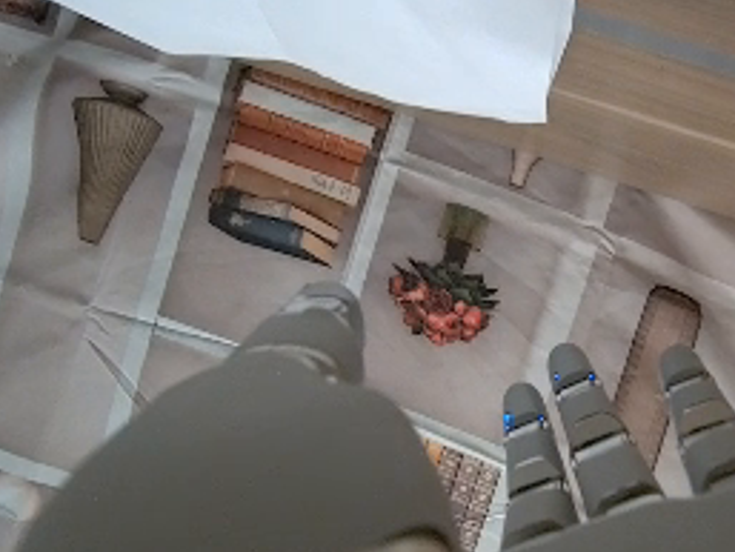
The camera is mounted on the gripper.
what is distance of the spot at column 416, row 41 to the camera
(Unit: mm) 293 millimeters
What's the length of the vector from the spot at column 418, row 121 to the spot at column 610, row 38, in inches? 11.7 inches
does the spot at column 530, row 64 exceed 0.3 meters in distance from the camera no
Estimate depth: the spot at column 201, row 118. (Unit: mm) 638 millimeters
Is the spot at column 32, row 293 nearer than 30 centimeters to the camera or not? no
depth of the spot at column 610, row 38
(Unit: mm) 293 millimeters
